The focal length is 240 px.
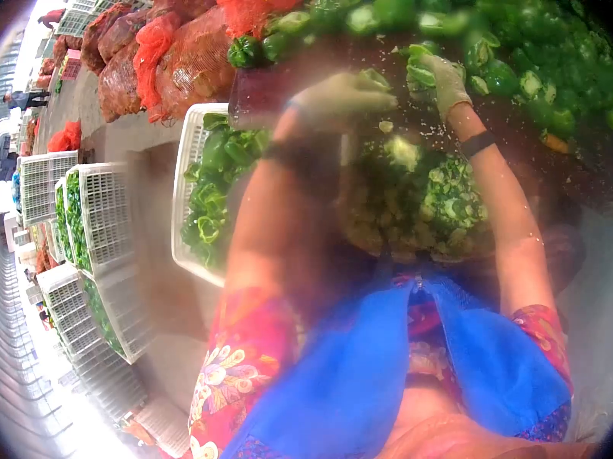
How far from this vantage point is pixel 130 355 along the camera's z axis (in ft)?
2.54

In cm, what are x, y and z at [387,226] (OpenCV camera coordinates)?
(20.0, -0.7, 56.2)

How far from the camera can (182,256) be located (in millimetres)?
716

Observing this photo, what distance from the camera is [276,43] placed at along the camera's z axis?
35.9cm

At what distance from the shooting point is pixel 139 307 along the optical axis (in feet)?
3.10

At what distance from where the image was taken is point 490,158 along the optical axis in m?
0.24

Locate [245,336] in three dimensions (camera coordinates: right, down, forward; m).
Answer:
(-0.058, 0.103, 0.204)

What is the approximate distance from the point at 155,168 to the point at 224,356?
111.4 centimetres

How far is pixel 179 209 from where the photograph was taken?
26.33 inches

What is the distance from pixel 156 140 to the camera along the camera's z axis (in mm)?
920

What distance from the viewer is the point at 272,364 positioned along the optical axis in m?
0.19

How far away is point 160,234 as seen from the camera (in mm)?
1093

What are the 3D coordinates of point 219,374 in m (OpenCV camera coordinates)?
(-0.076, 0.127, 0.167)
